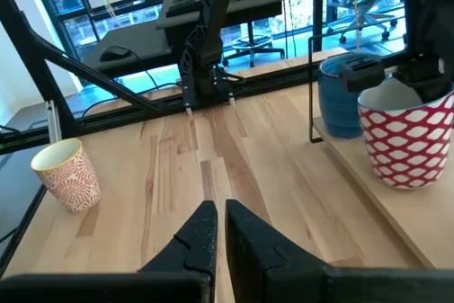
Input: If you had to point to where the patterned mug at (73,190) isn't, would you point left or right of centre?
Output: right
Input: If you scanned the image starting at its left edge, which would you reach last, the patterned mug at (73,190) or the blue mug at (338,102)?
Output: the blue mug
Input: Which side edge, right or left, would the blue mug at (338,102) leave the frame through if it took the shortest horizontal path out?
Output: right
Input: For which would a laser rangefinder at the camera measure a shorter light flight time: the red-patterned mug at (406,125) or the patterned mug at (73,190)?
Output: the red-patterned mug
Input: Is it false that the red-patterned mug at (406,125) is closer to the camera than the patterned mug at (73,190)?
Output: no
